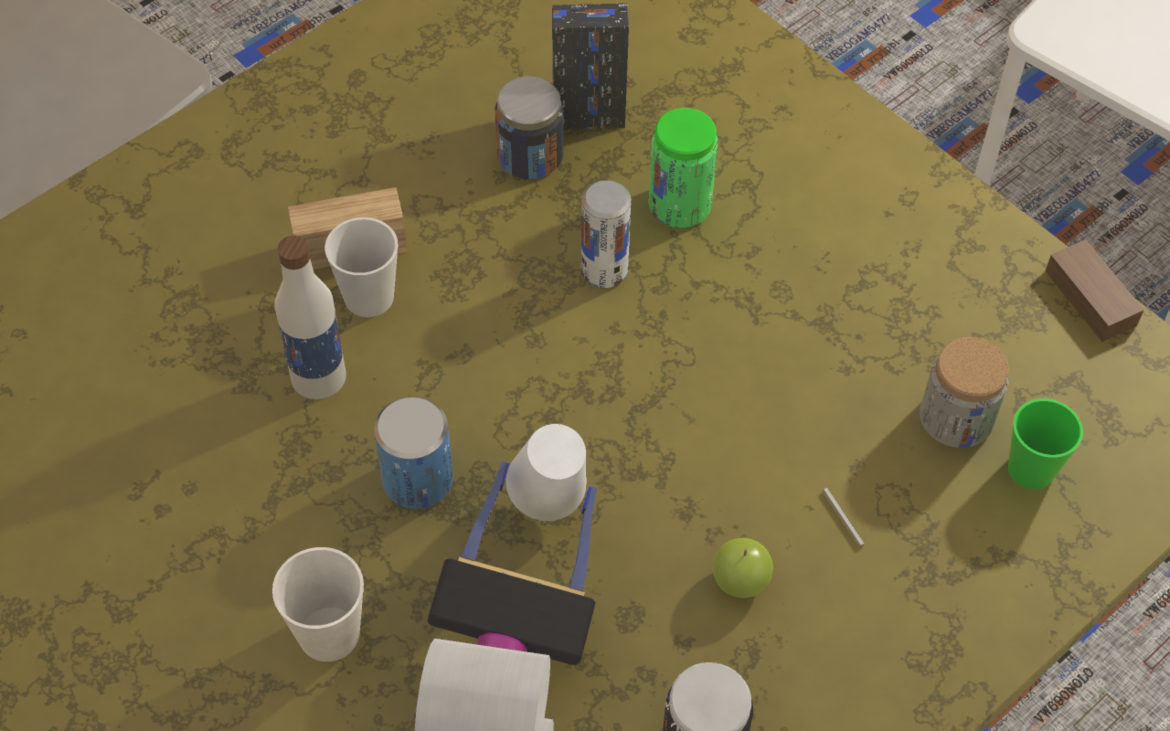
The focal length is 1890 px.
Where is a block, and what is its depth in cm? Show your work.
Pixel: (1094, 291)
Edge pixels: (1061, 249), (1126, 330)
Size in the image = sqrt((1126 - 1061)**2 + (330 - 249)**2) = 104 px
True size ~ 11.6 cm
Distance from the camera = focal length * true size / size in the image = 1890 * 11.6 / 104 = 210.8 cm
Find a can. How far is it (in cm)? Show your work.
Pixel: (414, 452)
Edge pixels: (379, 456), (449, 448)
Size in the image = sqrt((449 - 379)**2 + (456 - 448)**2) = 70 px
True size ~ 7.1 cm
Distance from the camera = focal length * true size / size in the image = 1890 * 7.1 / 70 = 191.7 cm
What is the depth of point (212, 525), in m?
1.955
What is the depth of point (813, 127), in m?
2.262
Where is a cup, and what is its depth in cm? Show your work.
Pixel: (321, 600)
Edge pixels: (318, 547), (318, 660)
Size in the image = 660 - 547 = 113 px
True size ~ 11.2 cm
Distance from the camera = focal length * true size / size in the image = 1890 * 11.2 / 113 = 187.3 cm
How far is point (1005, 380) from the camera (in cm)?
193.9
